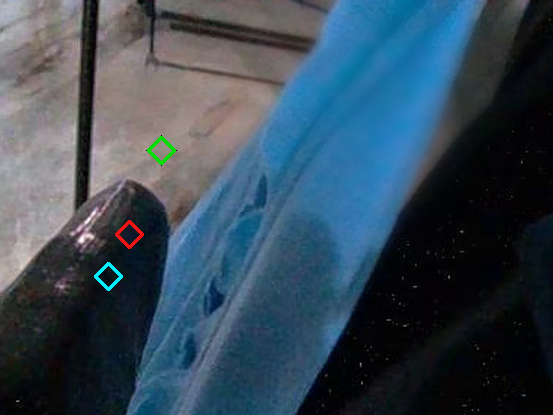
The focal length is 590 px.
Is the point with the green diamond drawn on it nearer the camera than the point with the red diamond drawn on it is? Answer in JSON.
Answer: {"answer": false}
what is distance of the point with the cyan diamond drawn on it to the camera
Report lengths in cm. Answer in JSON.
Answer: {"answer_cm": 7.3}
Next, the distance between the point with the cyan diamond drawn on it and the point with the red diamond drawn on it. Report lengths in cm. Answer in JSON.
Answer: {"answer_cm": 1.2}
